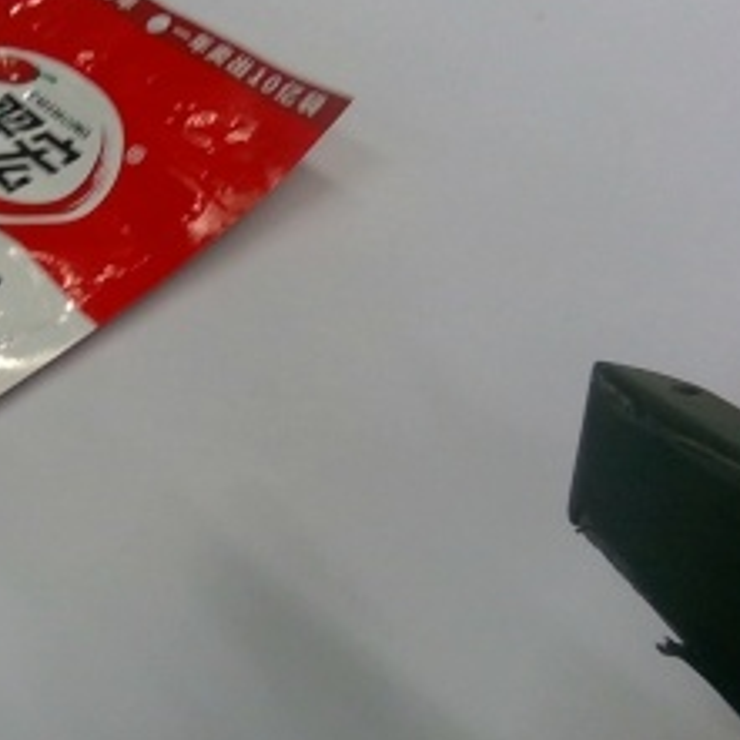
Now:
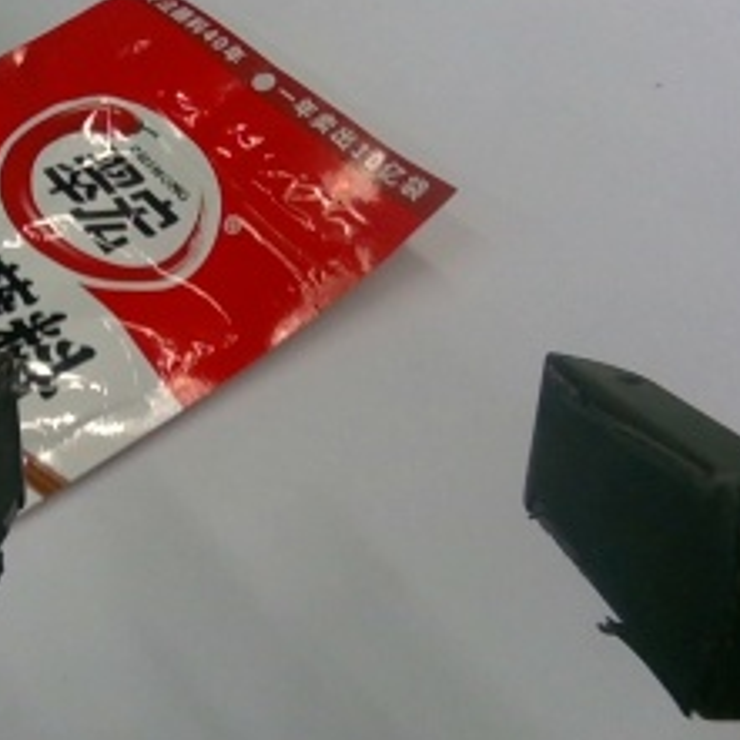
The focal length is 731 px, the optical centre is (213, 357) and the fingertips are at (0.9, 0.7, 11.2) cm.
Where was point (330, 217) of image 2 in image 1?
[231, 140]
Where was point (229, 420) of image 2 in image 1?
[143, 340]
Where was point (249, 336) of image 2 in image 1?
[159, 256]
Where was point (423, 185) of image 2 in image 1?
[319, 101]
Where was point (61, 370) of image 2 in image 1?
out of view
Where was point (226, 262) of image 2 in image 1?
[130, 191]
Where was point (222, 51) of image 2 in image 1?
[115, 0]
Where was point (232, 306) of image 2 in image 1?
[140, 230]
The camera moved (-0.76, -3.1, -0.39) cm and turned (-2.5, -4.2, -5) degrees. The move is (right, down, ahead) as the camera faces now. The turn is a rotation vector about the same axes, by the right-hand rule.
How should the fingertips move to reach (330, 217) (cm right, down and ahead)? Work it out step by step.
Match in image 1: (231, 140)
Lens distortion: small
With the camera's turn undone = (231, 140) rotated by (2.5, 4.2, 5) degrees = (306, 108)
Disparity in y = 108 - 217 = -109 px
Pixels from centre = 108 - 357 = -249 px
Depth = (focal length × move down - pixels from centre × move ahead) / disparity = (731 × (-3.1) - (-249) × (-0.39)) / (-109) = (-2266.1 - 97.11) / (-109) = -2363.21 / (-109) = 21.7 cm
Right of the camera = (x - centre x) × depth / focal length = (330 - 213) × 21.7 / 731 = 3.5 cm
Down from the camera = (y - centre y) × depth / focal length = (217 - 357) × 21.7 / 731 = -4.2 cm
Offset = (right, down, depth) - fingertips = (3.5, -4.2, 21.7) - (0.9, 0.7, 11.2) = (2.6, -4.9, 10.5) cm
Between the fingers? no
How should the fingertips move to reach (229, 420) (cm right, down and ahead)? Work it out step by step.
Match in image 1: (143, 340)
Lens distortion: small
With the camera's turn undone = (143, 340) rotated by (2.5, 4.2, 5) degrees = (200, 305)
Disparity in y = 305 - 420 = -115 px
Pixels from centre = 305 - 357 = -52 px
Depth = (focal length × move down - pixels from centre × move ahead) / disparity = (731 × (-3.1) - (-52) × (-0.39)) / (-115) = (-2266.1 - 20.28) / (-115) = -2286.38 / (-115) = 19.9 cm
Right of the camera = (x - centre x) × depth / focal length = (229 - 213) × 19.9 / 731 = 0.4 cm
Down from the camera = (y - centre y) × depth / focal length = (420 - 357) × 19.9 / 731 = 1.7 cm
Offset = (right, down, depth) - fingertips = (0.4, 1.7, 19.9) - (0.9, 0.7, 11.2) = (-0.5, 1.0, 8.7) cm
Between the fingers? no
